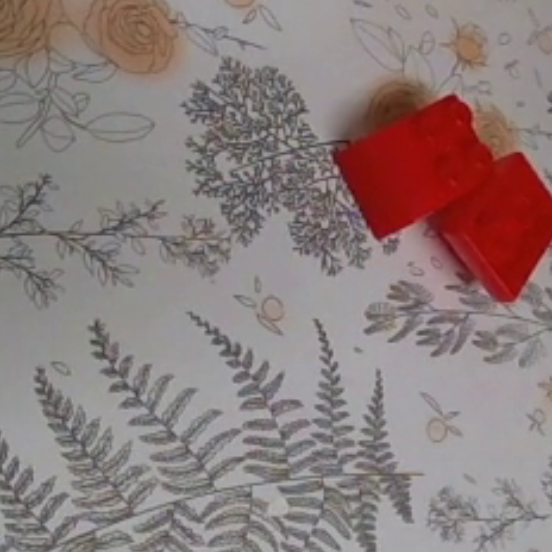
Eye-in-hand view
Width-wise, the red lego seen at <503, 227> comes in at 0.03 m.
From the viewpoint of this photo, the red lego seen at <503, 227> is 0.32 m away.
